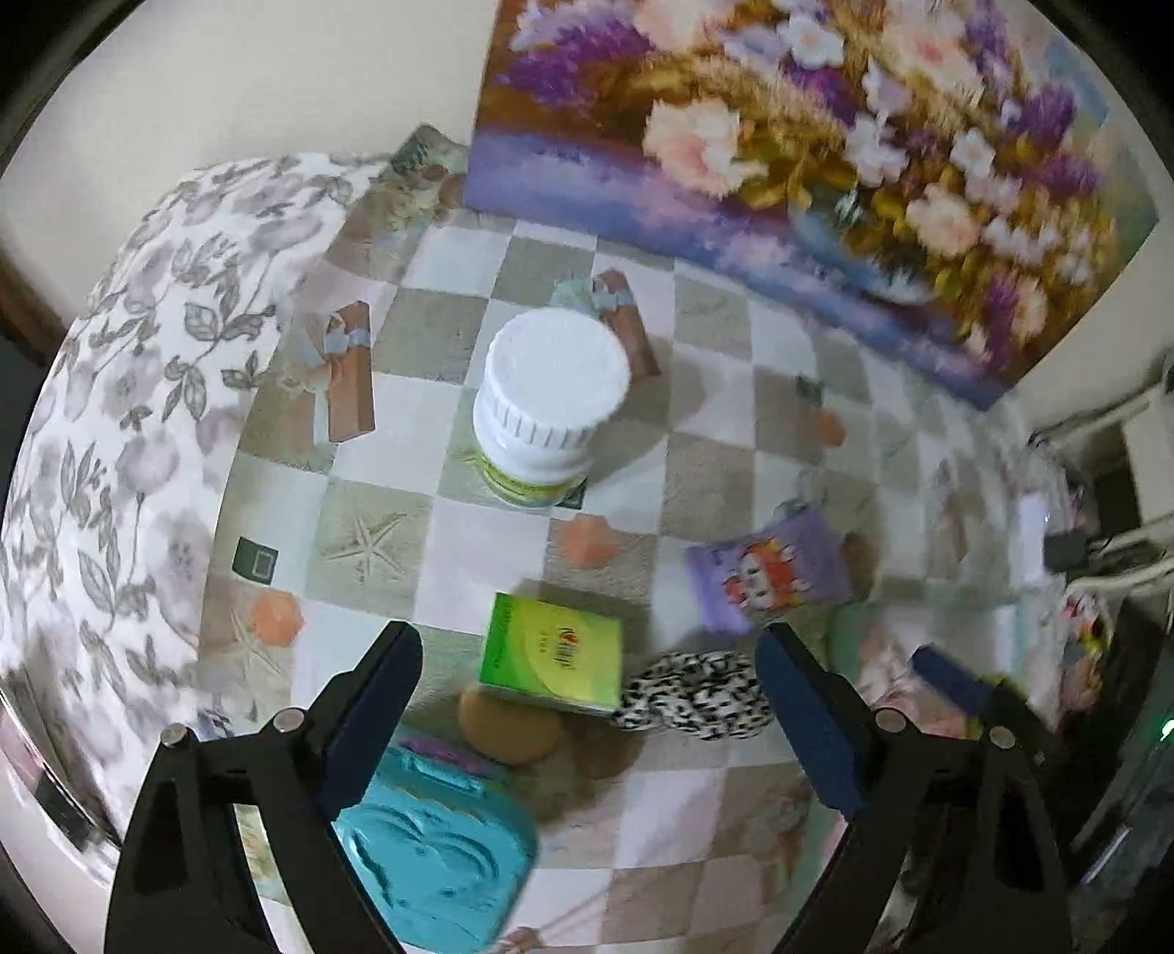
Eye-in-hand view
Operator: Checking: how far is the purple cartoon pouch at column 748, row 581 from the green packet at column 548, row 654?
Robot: It's about 117 millimeters.
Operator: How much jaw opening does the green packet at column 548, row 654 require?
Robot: Something like 61 millimeters.
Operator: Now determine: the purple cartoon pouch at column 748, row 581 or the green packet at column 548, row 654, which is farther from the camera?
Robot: I'd go with the purple cartoon pouch.
